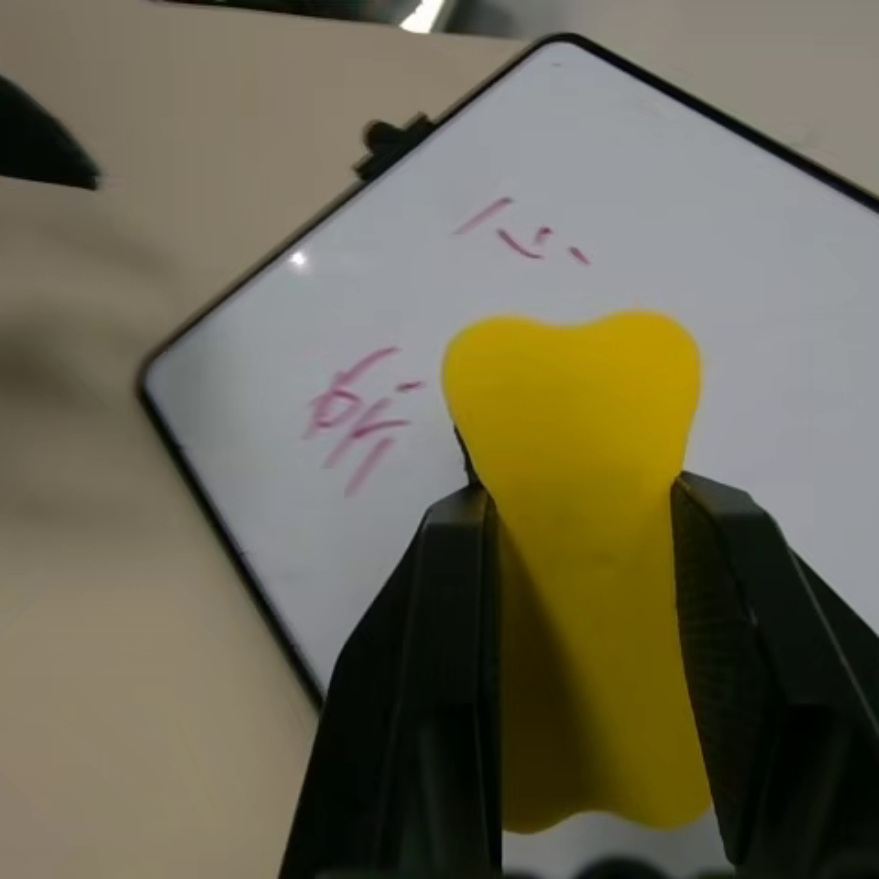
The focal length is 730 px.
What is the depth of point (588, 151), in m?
0.22
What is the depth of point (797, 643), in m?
0.07
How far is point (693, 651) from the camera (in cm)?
8.6
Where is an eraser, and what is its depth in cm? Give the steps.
Location: (579, 552)
Edges: (568, 325), (587, 810)
Size in the image = sqrt((587 - 568)**2 + (810 - 325)**2) = 485 px
Physical size ~ 6.2 cm
Distance from the camera = focal length * physical size / size in the image = 730 * 6.2 / 485 = 9.3 cm
